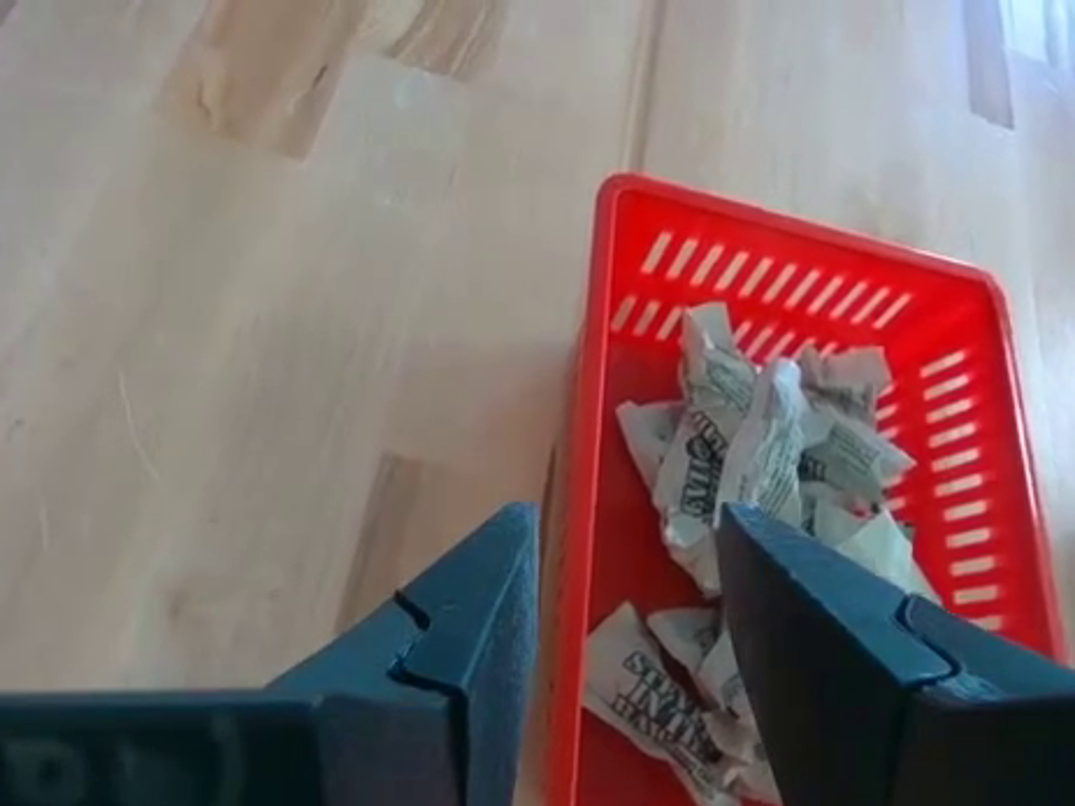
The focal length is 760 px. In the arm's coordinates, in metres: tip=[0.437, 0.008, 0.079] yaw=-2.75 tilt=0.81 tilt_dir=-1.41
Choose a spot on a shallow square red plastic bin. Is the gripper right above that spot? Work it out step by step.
Shallow square red plastic bin: at (823, 289)
Where the gripper would land: (588, 585)
Gap right in the image: about 0.069 m
Gap up in the image: about 0.085 m
Image right, in the arm's axes = (cos(yaw), sin(yaw)) = (cos(-2.75), sin(-2.75)) = (-0.924, -0.382)
Image up, in the arm's axes = (-sin(yaw), cos(yaw)) = (0.382, -0.924)
Move = gap right * image right + gap up * image up = 0.069 * (-0.924, -0.382) + 0.085 * (0.382, -0.924) = (-0.031, -0.105) m
Target = tip + move = (0.437, 0.008) + (-0.031, -0.105) = (0.406, -0.097) m
Distance to move = sqrt((-0.031)^2 + (-0.105)^2) = 0.109 m
Lined up (within 0.02 m)? 0.109 >= 0.02, so no
